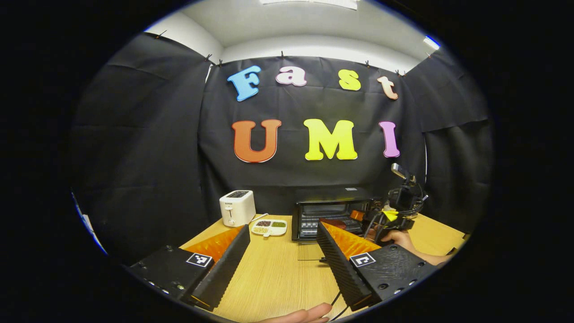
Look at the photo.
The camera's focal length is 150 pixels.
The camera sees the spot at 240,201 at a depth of 0.552 m.
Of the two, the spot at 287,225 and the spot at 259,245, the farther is the spot at 287,225.
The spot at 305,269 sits 0.301 m from the camera.
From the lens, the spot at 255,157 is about 0.821 m away.
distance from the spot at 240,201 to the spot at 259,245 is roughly 0.218 m
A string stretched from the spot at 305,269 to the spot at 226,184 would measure 0.692 m.
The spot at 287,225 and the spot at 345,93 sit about 1.002 m from each other.
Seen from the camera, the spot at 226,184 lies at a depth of 0.815 m.
